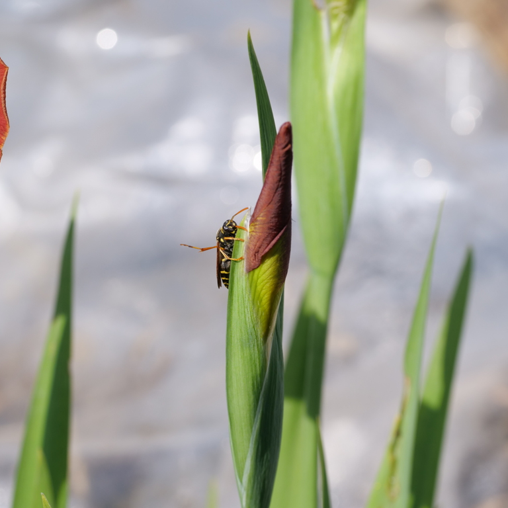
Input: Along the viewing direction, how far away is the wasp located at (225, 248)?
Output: The wasp located at (225, 248) sits about 20.8 centimeters away.
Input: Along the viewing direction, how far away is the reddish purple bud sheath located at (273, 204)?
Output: The reddish purple bud sheath located at (273, 204) sits about 17.5 centimeters away.
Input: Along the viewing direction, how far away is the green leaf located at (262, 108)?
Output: The green leaf located at (262, 108) sits about 19.1 centimeters away.
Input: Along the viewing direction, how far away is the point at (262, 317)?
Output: The point at (262, 317) sits about 19.0 centimeters away.
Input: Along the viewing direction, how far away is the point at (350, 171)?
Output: The point at (350, 171) sits about 24.7 centimeters away.
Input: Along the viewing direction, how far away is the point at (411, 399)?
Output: The point at (411, 399) sits about 25.6 centimeters away.
